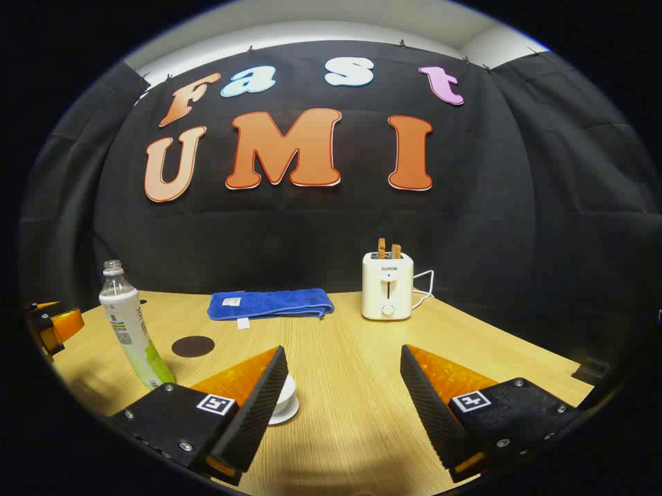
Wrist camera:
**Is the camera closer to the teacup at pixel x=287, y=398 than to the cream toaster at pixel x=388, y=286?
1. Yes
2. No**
1.

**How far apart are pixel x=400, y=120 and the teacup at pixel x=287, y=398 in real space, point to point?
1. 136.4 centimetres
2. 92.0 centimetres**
2.

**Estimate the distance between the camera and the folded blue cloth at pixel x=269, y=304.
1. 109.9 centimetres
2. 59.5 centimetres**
2.

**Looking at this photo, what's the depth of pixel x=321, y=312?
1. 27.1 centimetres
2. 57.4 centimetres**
2.

